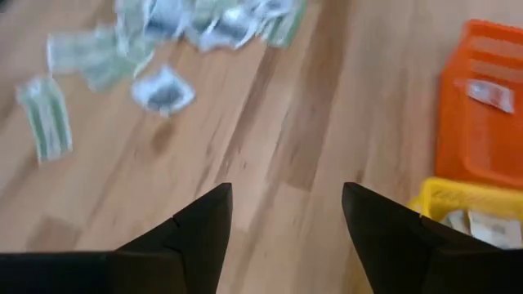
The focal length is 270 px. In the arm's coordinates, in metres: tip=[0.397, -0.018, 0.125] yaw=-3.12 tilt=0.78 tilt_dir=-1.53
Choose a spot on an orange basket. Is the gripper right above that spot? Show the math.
Orange basket: at (480, 130)
Where the gripper would land: (279, 231)
Error right in the picture ≈ 0.207 m
Error up in the picture ≈ 0.100 m
Picture right, in the arm's axes = (cos(yaw), sin(yaw)) = (cos(-3.12), sin(-3.12)) = (-1.000, -0.022)
Picture up, in the arm's axes = (-sin(yaw), cos(yaw)) = (0.022, -1.000)
Move = error right × picture right + error up × picture up = 0.207 × (-1.000, -0.022) + 0.100 × (0.022, -1.000) = (-0.205, -0.105) m
Goal = tip + move = (0.397, -0.018) + (-0.205, -0.105) = (0.192, -0.123) m
Length of the move = √((-0.205)² + (-0.105)²) = 0.230 m
Lined up (within 0.02 m)? 0.230 ≥ 0.02, so no
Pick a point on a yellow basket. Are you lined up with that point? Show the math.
Yellow basket: at (447, 195)
Where the gripper would land: (279, 231)
Error right in the picture ≈ 0.126 m
Error up in the picture ≈ 0.021 m
Picture right, in the arm's axes = (cos(yaw), sin(yaw)) = (cos(-3.12), sin(-3.12)) = (-1.000, -0.022)
Picture up, in the arm's axes = (-sin(yaw), cos(yaw)) = (0.022, -1.000)
Move = error right × picture right + error up × picture up = 0.126 × (-1.000, -0.022) + 0.021 × (0.022, -1.000) = (-0.126, -0.024) m
Goal = tip + move = (0.397, -0.018) + (-0.126, -0.024) = (0.271, -0.042) m
Length of the move = √((-0.126)² + (-0.024)²) = 0.128 m
Lined up (within 0.02 m)? 0.128 ≥ 0.02, so no
